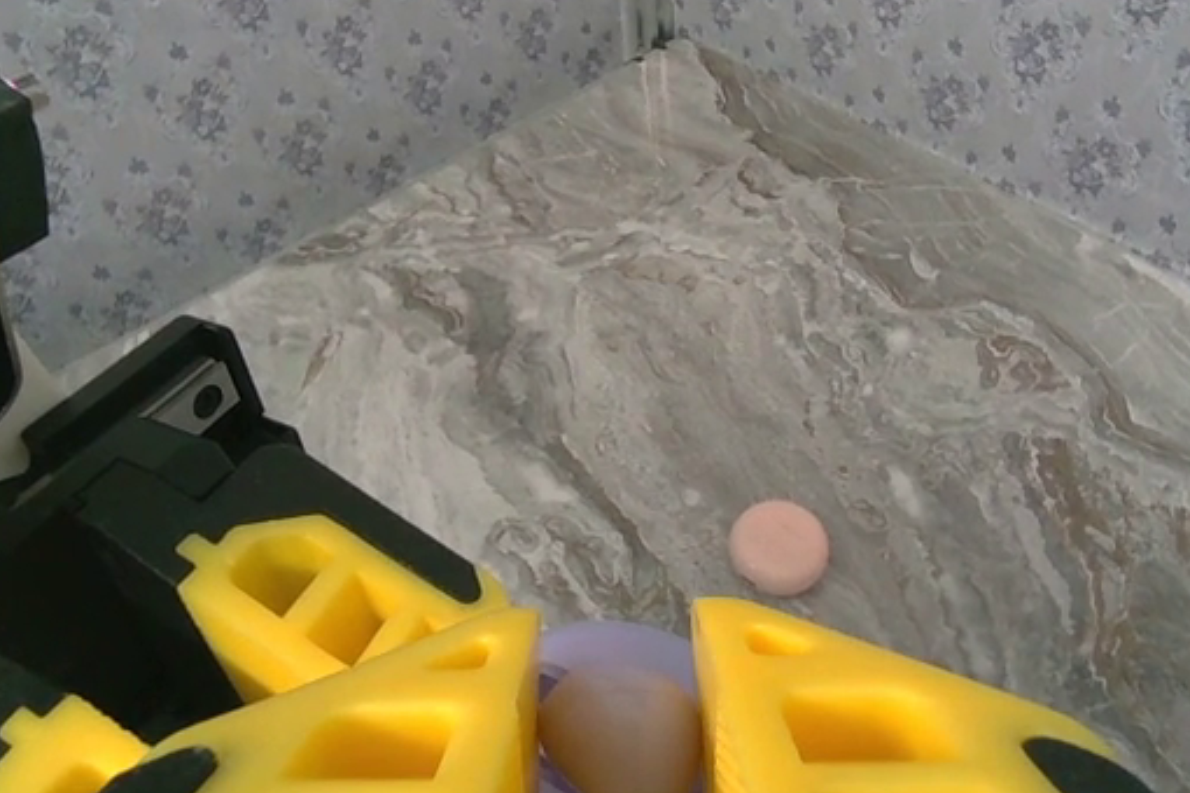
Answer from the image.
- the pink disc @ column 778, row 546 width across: 50mm
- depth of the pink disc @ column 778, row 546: 454mm
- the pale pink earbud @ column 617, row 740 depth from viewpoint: 84mm
